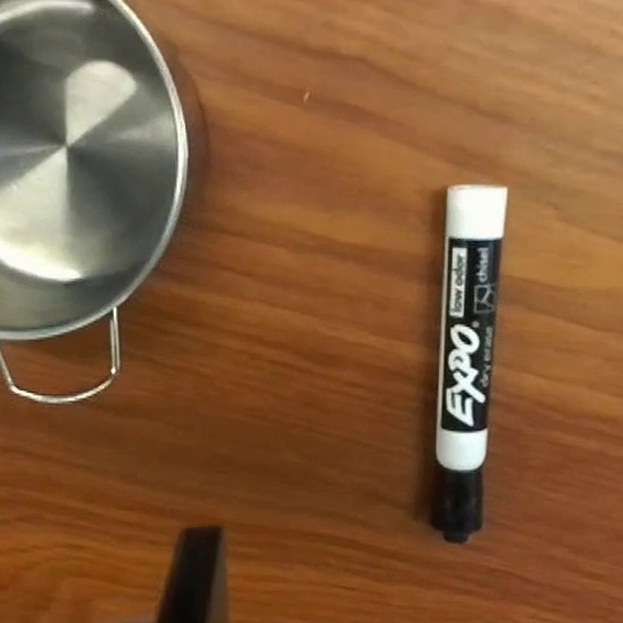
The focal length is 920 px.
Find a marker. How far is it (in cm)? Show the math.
Position in the image: (476, 202)
Opposite edges: (459, 542), (477, 185)
Apparent size = √((477 - 459)² + (542 - 185)²) = 357 px
True size ≈ 12.0 cm
Depth = focal length · true size / apparent size = 920 · 12.0 / 357 = 30.9 cm
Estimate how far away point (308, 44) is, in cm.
28.3
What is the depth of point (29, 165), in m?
0.294
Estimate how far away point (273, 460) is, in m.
0.329
